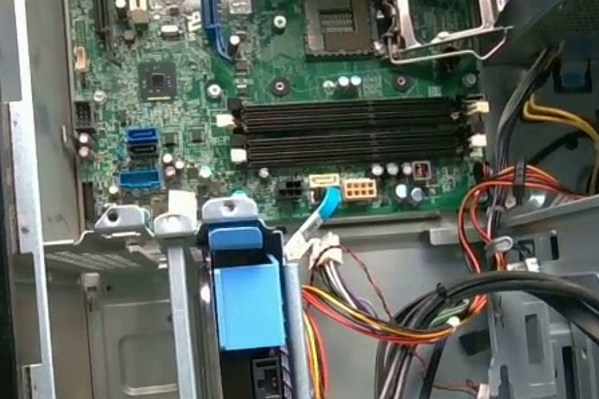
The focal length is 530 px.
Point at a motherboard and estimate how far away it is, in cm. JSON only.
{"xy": [231, 70], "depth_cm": 31.5}
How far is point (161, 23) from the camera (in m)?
0.31
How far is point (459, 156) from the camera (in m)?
0.33
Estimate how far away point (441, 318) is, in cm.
28.6
